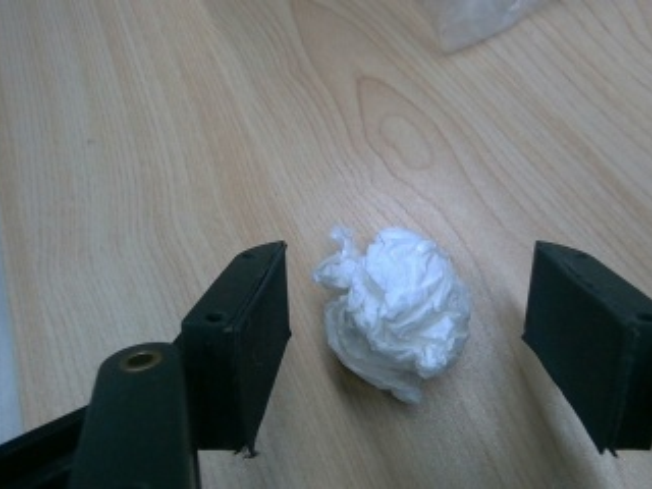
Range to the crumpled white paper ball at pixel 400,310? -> About 9.1 centimetres.
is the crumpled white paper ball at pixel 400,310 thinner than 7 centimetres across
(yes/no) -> Yes.
